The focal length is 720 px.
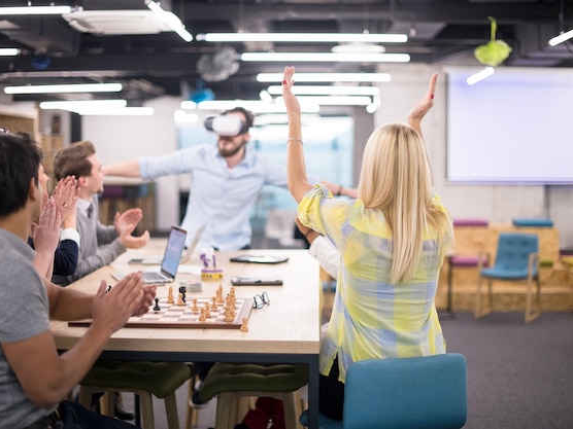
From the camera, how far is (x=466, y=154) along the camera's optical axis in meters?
9.45

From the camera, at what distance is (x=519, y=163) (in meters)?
9.50

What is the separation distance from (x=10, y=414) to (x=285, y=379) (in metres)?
1.19

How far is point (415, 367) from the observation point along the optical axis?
2210mm

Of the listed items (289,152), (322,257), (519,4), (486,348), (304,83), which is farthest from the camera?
(304,83)

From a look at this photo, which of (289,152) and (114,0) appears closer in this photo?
(289,152)

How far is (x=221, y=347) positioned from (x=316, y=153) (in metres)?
18.2

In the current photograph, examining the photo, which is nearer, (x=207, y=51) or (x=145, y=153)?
(x=207, y=51)

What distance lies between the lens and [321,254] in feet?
10.2

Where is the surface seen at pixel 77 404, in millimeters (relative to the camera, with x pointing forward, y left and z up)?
(2282, 666, -608)

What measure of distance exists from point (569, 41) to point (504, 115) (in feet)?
5.69

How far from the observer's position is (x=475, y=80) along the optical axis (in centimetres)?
836

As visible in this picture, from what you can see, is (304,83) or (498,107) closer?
(498,107)

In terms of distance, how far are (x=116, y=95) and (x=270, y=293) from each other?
12.1 metres

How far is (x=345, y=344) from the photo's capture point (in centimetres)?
243

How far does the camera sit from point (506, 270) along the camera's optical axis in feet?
25.3

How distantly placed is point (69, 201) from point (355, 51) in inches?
205

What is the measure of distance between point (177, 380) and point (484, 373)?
3196 mm

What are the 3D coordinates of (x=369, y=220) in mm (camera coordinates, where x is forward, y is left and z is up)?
(2314, -268, -20)

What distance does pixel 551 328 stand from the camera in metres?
7.08

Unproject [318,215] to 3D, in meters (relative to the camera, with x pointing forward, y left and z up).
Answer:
(2.43, -0.11, 0.00)

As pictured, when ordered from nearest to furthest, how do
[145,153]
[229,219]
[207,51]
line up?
[229,219], [207,51], [145,153]

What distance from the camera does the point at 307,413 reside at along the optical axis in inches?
93.7
